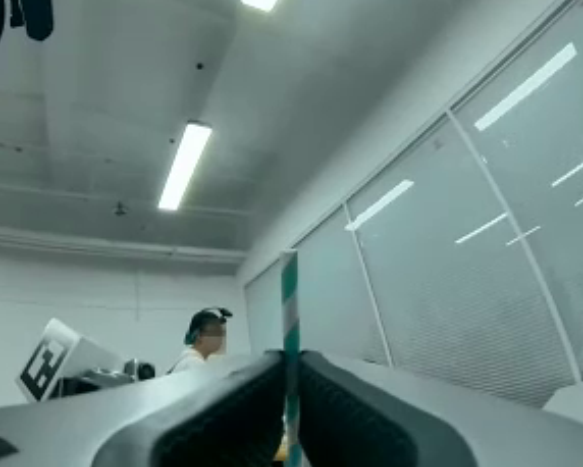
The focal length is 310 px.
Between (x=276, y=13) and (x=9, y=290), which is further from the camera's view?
(x=9, y=290)

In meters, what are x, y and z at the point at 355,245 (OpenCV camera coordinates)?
(0.499, 0.099, 2.376)

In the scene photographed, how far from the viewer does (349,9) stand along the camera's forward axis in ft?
6.818

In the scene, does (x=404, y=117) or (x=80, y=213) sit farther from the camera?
(x=80, y=213)

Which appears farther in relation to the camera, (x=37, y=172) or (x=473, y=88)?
(x=37, y=172)

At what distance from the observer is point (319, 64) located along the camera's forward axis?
2509 mm

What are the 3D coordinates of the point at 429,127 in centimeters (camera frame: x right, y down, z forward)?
(90.3, -67.9, 183.5)

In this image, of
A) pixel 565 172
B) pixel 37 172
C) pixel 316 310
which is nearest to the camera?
pixel 565 172

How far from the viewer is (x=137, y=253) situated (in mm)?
3363

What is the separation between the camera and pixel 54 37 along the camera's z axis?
76.01 inches

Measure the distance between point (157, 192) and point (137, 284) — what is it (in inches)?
46.26

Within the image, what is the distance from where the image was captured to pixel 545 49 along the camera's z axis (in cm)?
119.5

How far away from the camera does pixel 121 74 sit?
238.7cm

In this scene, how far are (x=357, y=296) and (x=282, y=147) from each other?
6.065 feet

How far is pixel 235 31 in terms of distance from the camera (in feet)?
7.147

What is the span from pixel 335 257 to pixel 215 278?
2.015m

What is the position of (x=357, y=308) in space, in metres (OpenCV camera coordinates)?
(0.497, 0.574, 2.292)

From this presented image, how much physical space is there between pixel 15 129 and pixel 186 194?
214.1 cm

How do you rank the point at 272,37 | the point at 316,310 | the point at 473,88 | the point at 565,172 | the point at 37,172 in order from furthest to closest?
the point at 37,172 → the point at 316,310 → the point at 272,37 → the point at 473,88 → the point at 565,172

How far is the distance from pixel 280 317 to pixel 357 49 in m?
2.721

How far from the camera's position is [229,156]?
3.326 meters

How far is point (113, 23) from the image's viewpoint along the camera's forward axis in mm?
1991

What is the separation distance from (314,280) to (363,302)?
2.063 ft
